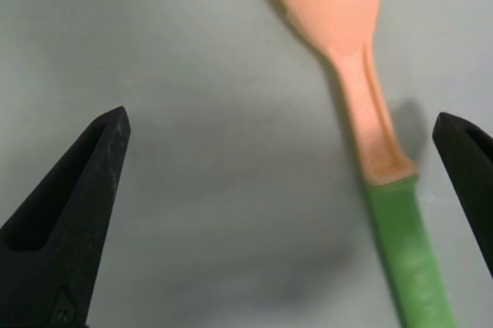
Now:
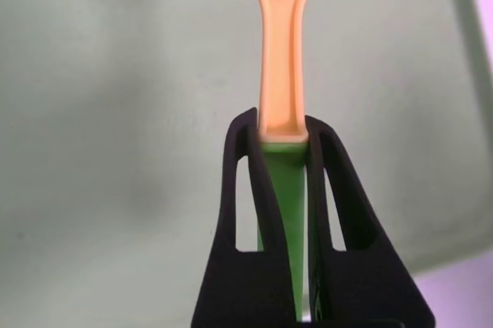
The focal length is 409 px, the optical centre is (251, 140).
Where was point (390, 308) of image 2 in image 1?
on the gripper
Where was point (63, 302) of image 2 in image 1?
out of view
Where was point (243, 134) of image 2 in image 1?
on the gripper
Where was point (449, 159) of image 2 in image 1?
out of view
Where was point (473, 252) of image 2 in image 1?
out of view
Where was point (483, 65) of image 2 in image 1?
out of view
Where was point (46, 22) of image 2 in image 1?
out of view
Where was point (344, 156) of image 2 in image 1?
on the gripper
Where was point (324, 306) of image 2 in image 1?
on the gripper
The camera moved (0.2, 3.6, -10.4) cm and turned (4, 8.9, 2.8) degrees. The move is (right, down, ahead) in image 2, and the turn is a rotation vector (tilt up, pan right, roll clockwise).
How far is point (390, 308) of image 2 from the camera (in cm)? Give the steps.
In image 1: it moves with the camera, so can't triangulate
Depth ≈ 6.9 cm
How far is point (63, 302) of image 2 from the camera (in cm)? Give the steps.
In image 1: out of view, so can't triangulate
Depth ≈ 22.1 cm
